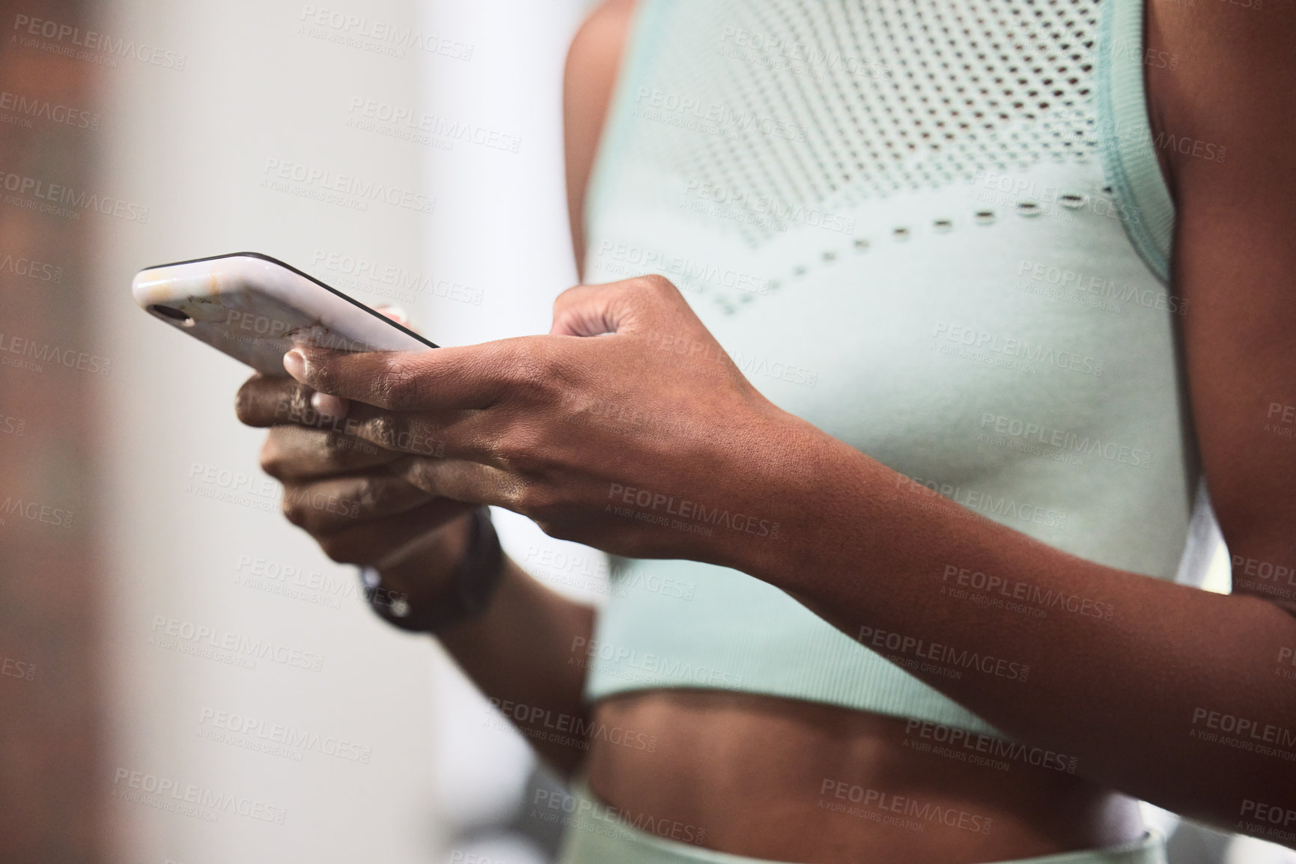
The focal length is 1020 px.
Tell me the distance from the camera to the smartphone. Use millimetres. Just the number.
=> 282
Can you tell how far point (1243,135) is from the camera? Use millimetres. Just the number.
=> 311
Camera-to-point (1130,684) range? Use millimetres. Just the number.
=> 296
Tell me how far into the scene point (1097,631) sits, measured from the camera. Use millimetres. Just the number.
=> 297
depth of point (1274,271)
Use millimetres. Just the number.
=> 308
